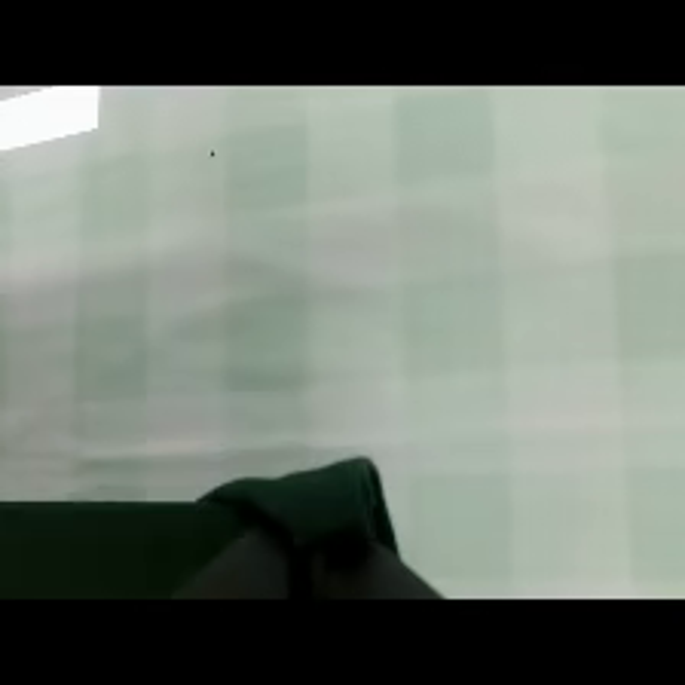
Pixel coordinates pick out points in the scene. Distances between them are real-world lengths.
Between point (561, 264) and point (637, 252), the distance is 0.025 meters.
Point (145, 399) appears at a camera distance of 0.304 meters.
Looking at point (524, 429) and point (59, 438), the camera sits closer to point (524, 429).
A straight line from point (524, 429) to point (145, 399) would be 0.157 meters long.
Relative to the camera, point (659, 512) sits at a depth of 0.239 meters.
